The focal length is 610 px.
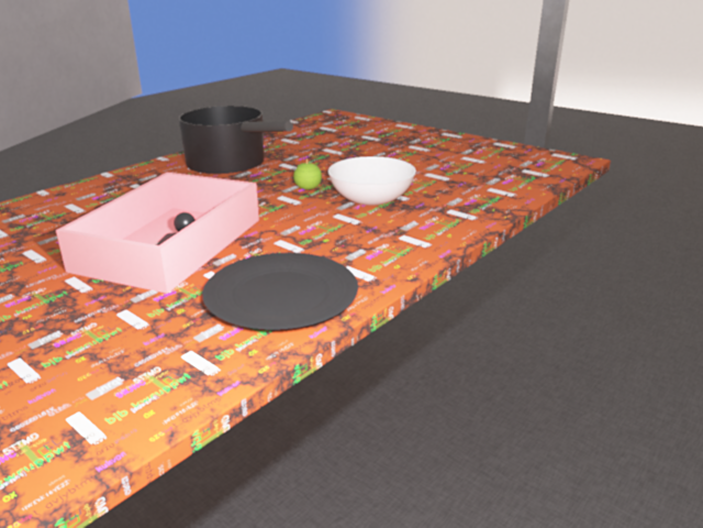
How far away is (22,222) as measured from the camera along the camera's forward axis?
1.16m

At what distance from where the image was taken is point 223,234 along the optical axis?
104.8 cm

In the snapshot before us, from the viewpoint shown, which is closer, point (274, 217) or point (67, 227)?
point (67, 227)

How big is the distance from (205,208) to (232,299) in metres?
0.36

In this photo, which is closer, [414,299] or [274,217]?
[414,299]

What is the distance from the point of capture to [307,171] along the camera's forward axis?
1.28 metres

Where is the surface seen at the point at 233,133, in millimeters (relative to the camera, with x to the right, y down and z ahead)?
(-269, -297, 1375)

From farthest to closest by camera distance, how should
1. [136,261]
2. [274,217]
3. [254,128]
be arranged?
[254,128], [274,217], [136,261]

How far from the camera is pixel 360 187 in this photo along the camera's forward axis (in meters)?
1.17

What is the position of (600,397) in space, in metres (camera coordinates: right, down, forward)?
(0.735, 0.395, 1.855)

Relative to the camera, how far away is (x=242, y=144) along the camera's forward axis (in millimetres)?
1398

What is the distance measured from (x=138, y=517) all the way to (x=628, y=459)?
1.25 meters

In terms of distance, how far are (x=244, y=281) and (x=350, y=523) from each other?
784 mm

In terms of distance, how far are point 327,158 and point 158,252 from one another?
2.315 ft

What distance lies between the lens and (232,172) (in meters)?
1.42

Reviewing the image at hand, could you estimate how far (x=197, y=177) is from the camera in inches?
45.77

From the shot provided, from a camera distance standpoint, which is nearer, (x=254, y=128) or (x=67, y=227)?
(x=67, y=227)

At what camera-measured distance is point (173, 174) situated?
118.1 cm

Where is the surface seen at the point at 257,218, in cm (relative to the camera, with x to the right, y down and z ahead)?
(-18.0, -8.8, 116.0)

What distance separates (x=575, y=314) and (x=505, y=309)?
0.24 metres

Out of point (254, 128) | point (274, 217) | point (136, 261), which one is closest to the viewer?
point (136, 261)

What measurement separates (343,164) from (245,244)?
1.093ft

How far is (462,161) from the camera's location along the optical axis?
1483 mm
